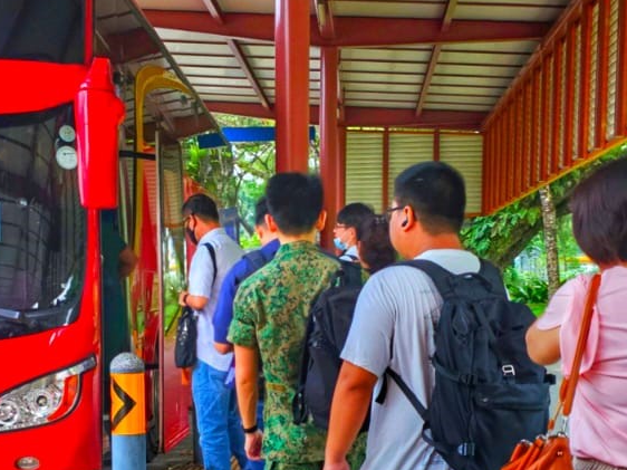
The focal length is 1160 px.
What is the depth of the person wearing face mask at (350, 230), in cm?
486.3
